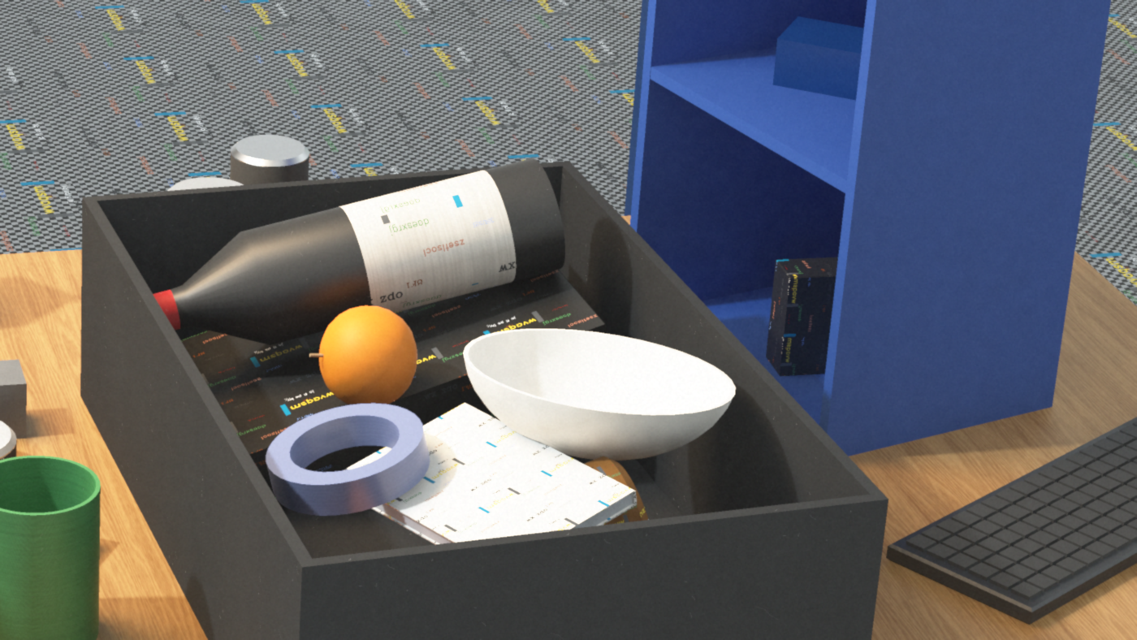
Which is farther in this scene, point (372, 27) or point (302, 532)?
point (372, 27)

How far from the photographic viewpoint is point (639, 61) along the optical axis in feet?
16.61

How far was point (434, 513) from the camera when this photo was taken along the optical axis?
2201 millimetres

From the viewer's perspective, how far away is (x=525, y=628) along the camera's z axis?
210.7 cm

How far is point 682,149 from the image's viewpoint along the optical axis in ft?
9.03

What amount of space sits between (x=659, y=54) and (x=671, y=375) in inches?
16.16

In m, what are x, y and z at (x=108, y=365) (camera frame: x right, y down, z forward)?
(-0.348, 0.034, 2.498)

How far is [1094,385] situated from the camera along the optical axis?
275.5 cm

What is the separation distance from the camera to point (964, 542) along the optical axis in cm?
244.6

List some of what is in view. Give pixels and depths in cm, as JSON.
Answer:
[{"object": "bottle", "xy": [376, 256], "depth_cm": 246.2}]

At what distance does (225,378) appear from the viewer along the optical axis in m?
2.51

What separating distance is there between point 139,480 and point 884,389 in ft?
1.94

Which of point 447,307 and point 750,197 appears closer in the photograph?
point 447,307

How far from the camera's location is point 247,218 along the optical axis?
101.63 inches

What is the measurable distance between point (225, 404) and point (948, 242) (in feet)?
1.89

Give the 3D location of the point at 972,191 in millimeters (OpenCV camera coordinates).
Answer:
(314, -100, 2563)

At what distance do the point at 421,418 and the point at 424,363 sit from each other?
4.7 cm

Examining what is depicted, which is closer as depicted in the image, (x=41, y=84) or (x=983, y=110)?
(x=983, y=110)
